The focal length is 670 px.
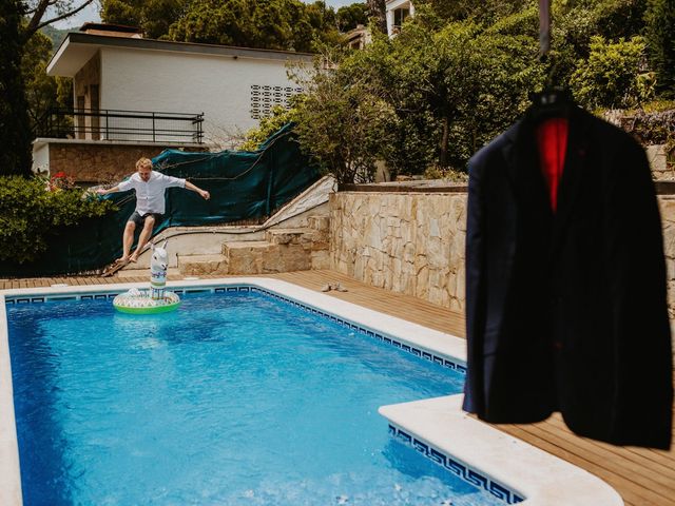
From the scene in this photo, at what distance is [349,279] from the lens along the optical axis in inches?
491

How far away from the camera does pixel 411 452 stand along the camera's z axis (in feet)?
16.4

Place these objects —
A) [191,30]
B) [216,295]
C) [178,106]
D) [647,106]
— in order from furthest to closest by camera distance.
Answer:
[191,30] → [178,106] → [647,106] → [216,295]

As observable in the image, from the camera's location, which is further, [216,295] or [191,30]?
[191,30]

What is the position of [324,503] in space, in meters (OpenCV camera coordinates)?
(-0.09, 1.75, 4.64)

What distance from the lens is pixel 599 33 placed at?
1852 centimetres

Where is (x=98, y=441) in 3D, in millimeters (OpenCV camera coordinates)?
(-2082, 1641, 5797)

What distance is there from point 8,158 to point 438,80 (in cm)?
957

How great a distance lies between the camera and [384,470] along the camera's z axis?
16.6 ft

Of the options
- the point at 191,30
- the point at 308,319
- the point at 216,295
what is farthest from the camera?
the point at 191,30

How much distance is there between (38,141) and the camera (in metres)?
18.5

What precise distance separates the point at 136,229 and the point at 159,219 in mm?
538

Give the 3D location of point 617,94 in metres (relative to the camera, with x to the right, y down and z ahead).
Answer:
(6.50, -3.68, 15.43)

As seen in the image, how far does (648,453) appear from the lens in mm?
4504

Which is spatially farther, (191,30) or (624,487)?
(191,30)

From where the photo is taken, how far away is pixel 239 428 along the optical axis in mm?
6090

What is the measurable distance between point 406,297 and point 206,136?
43.6ft

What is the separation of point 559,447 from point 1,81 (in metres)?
14.6

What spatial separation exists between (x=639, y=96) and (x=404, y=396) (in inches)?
459

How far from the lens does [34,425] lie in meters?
6.09

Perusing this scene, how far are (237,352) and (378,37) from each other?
995 cm

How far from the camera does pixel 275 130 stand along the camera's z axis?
16.6m
